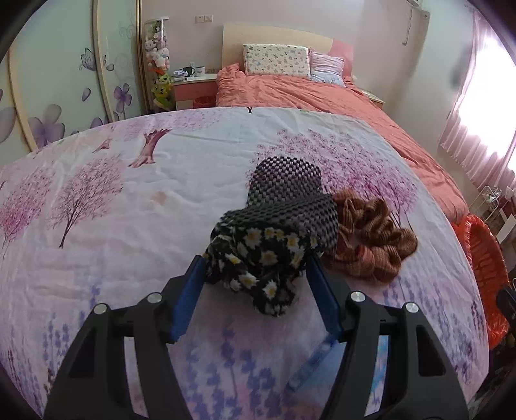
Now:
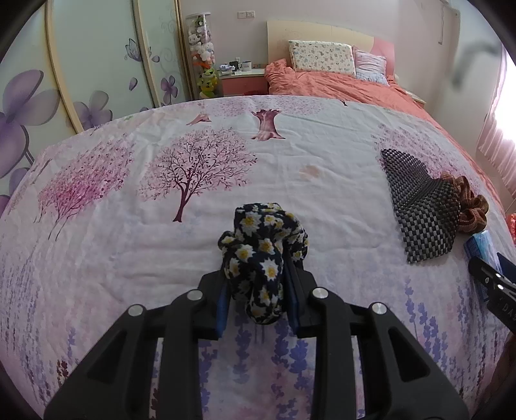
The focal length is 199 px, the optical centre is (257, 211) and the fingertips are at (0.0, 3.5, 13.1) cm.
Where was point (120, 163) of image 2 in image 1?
[43, 193]
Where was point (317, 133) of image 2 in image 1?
[190, 151]
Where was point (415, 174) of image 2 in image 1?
[297, 187]
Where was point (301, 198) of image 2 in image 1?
[139, 227]
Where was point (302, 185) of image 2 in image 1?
[145, 213]
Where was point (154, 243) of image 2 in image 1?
[48, 263]
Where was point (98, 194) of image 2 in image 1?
[26, 221]
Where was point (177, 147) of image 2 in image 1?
[76, 178]
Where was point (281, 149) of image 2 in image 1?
[146, 175]
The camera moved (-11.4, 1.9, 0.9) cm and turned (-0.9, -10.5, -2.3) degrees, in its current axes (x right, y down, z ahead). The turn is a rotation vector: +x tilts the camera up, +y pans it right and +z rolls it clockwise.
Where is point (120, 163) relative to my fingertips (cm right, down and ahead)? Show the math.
In image 1: (43, 193)
Lens distortion: too large to triangulate
Depth by eye ≈ 21.2 cm
Right of the camera ≈ -18.1 cm
Down from the camera ≈ -6.3 cm
Offset = (right, down, depth) - fingertips = (-18.1, -6.3, 21.2) - (0.0, 3.5, 13.1) = (-18.1, -9.8, 8.1) cm
Would the fingertips close on that exact spot? no
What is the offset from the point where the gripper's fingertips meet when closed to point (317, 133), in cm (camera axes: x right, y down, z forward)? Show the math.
In image 1: (190, 151)
Lens distortion: too large to triangulate
Depth by eye ≈ 23.4 cm
Right of the camera ≈ 7.7 cm
Down from the camera ≈ -10.0 cm
Offset = (right, down, depth) - fingertips = (7.7, -10.0, 23.4) - (0.0, 3.5, 13.1) = (7.7, -13.5, 10.3) cm
Would the fingertips close on that exact spot? no
